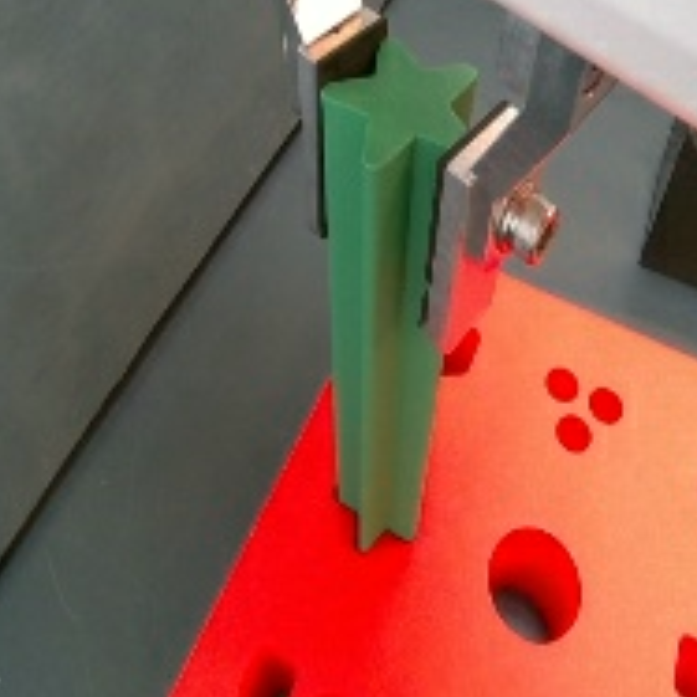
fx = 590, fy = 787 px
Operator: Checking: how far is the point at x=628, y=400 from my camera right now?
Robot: 26.1 cm
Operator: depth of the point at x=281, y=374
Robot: 33.9 cm
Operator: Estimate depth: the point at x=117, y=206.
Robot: 34.2 cm
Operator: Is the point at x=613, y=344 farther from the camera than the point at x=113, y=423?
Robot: nope
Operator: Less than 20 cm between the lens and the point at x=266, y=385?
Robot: nope
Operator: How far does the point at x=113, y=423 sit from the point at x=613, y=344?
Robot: 26.5 cm
